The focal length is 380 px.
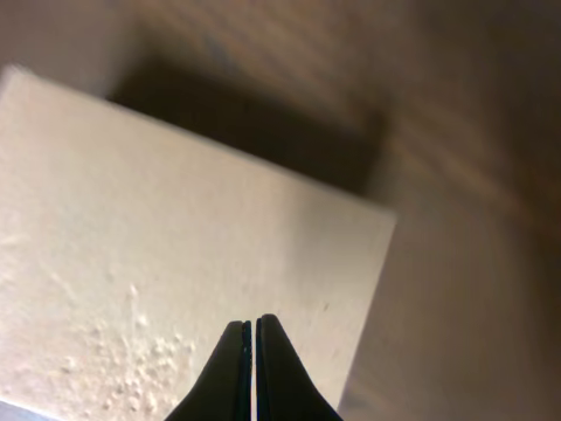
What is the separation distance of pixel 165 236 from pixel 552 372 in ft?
1.079

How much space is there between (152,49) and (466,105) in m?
0.232

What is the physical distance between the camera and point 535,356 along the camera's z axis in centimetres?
31.6

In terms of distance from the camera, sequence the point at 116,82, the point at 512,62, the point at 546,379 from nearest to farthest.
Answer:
the point at 116,82 < the point at 512,62 < the point at 546,379

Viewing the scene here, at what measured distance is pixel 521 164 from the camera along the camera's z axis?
29.7 centimetres

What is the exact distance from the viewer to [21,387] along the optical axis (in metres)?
0.156

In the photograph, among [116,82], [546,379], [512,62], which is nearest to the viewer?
[116,82]

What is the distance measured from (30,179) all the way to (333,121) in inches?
7.78

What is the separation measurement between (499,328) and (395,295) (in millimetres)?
89

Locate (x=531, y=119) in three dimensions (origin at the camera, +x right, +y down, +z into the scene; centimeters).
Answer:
(18.6, -6.7, 29.4)

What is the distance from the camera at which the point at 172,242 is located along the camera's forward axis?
6.82 inches

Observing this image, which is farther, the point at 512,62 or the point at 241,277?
the point at 512,62

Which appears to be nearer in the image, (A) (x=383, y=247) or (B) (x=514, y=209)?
(A) (x=383, y=247)

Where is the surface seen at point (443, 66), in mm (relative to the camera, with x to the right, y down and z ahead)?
(118, -105, 283)

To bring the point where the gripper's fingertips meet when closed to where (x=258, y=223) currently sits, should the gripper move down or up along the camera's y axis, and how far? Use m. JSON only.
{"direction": "up", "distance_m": 0.028}

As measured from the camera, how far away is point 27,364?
0.158 m

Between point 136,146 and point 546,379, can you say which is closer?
point 136,146

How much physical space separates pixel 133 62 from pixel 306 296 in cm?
20.2

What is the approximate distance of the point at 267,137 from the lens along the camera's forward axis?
0.275 m

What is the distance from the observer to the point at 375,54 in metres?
0.277

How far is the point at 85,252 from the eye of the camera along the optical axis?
0.169 m

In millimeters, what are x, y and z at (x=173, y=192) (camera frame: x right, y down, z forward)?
(-49, -8, 171)

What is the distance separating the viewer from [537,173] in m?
0.299

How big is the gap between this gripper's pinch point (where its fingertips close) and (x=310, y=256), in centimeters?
9.1

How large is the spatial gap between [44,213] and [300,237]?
119 mm

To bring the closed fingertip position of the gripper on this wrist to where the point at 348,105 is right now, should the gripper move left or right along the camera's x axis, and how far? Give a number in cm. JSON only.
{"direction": "right", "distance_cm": 5.7}

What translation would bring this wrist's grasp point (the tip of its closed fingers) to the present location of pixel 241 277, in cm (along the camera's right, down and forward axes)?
(-1.1, -0.3, 8.3)
